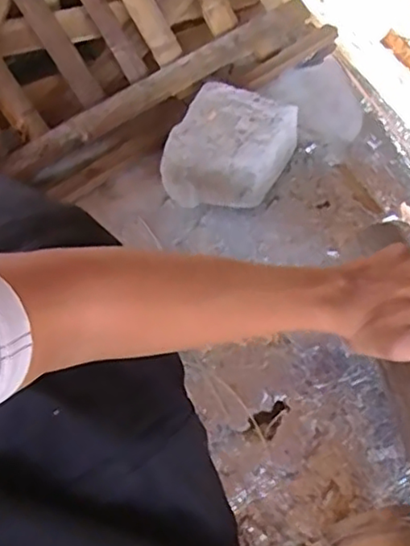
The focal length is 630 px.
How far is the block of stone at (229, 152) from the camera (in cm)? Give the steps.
Edges: (165, 144), (296, 144)
Physical size ≈ 14.9 cm
Size in pixels = 296 − 165 = 131 px
Depth = focal length × physical size ÷ size in pixels = 630 × 14.9 ÷ 131 = 71.7 cm
